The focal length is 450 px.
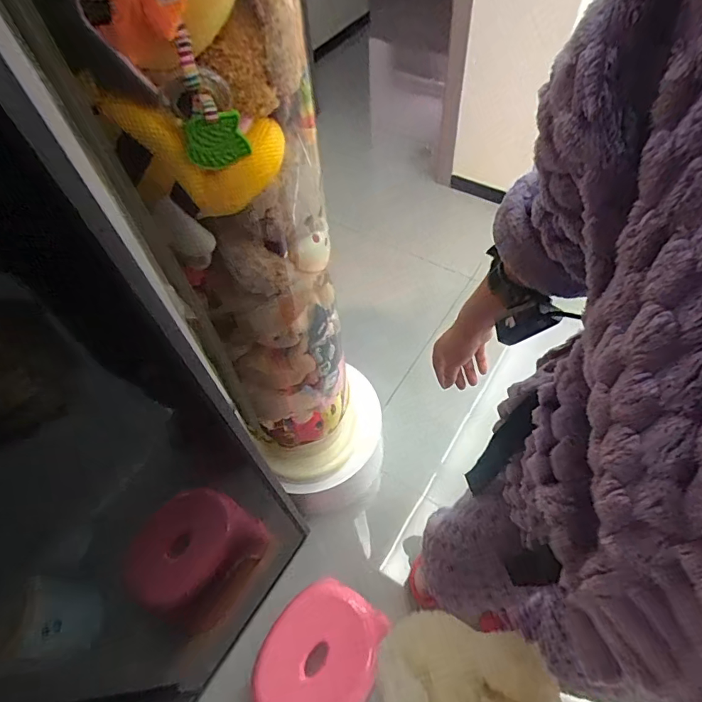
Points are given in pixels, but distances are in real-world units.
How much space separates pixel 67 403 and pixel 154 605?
19.38 inches

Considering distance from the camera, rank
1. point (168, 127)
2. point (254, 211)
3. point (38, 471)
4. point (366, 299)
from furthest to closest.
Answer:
point (366, 299) > point (38, 471) > point (254, 211) > point (168, 127)

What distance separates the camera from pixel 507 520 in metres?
0.514

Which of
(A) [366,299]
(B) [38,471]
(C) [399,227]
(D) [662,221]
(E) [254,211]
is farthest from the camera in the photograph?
(C) [399,227]

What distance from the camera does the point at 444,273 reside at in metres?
1.911

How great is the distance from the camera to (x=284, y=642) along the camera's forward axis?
97.0cm

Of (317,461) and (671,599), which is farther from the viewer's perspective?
(317,461)

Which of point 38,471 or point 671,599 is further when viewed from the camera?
point 38,471

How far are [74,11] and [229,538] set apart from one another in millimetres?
1149

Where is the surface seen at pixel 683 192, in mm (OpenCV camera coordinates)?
(138, -66, 189)

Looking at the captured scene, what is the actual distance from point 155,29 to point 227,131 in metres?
0.097

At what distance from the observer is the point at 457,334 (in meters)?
0.633

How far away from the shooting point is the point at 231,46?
0.396 m

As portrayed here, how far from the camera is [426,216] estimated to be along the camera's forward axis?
2.140 metres

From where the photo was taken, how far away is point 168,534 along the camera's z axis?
110.5 cm

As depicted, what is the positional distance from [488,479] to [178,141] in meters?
0.494

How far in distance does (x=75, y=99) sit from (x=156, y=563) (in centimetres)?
99.9

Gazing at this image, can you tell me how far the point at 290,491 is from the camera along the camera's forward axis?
1.143 metres

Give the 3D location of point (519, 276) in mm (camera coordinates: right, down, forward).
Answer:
(161, -71, 435)

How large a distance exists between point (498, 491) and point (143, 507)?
2.923 feet

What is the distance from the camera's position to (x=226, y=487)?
1.232m

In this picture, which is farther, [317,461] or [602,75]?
[317,461]

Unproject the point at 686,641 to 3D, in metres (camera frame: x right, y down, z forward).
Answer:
(0.158, 0.137, 0.214)
